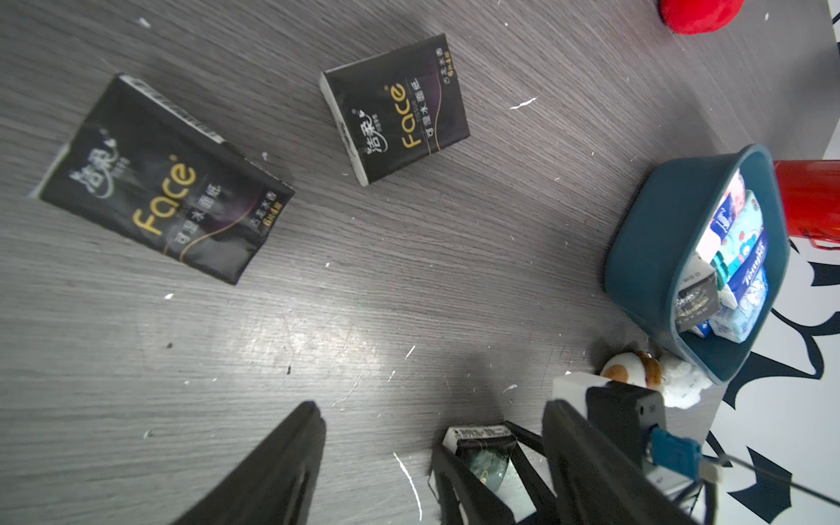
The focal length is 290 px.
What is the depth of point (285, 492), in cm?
7.9
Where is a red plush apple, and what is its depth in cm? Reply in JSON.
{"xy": [687, 20], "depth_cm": 22.4}
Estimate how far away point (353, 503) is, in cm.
20.2
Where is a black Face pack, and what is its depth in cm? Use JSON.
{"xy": [147, 173], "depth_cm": 10.1}
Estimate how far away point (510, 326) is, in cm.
23.6
